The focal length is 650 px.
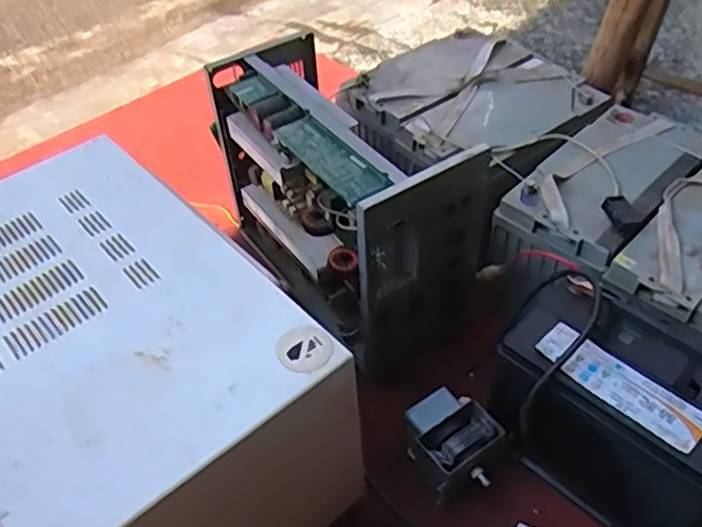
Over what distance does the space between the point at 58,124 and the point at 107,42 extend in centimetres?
39.4

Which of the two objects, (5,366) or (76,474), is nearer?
(76,474)

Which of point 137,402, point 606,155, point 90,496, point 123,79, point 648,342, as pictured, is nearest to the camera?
point 90,496

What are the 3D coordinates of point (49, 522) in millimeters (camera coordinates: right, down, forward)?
(-233, 200, 505)

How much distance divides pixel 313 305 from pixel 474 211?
1.013 feet

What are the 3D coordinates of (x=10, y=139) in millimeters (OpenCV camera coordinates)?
(-754, -274, 1446)

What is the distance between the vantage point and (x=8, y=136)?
57.40 inches

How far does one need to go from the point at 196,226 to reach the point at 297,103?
24.6 cm

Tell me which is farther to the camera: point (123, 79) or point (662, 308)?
point (123, 79)

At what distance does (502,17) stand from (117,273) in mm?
1340

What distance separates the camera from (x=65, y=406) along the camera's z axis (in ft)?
1.892

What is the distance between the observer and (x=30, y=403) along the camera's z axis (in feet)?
1.914

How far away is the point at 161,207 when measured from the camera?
76.6cm

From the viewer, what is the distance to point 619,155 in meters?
0.923

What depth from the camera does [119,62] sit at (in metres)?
1.716

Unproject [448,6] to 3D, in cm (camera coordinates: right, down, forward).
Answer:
(25.4, -67.1, 171.0)

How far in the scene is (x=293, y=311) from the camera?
64.0cm

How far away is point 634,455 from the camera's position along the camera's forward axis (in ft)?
2.381

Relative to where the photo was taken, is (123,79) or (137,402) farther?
(123,79)

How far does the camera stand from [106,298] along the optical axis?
0.673 metres

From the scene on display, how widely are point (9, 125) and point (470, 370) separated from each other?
1224 mm

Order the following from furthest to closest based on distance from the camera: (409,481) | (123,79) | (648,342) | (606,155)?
(123,79) → (606,155) → (409,481) → (648,342)

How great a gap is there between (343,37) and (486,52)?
24.04 inches
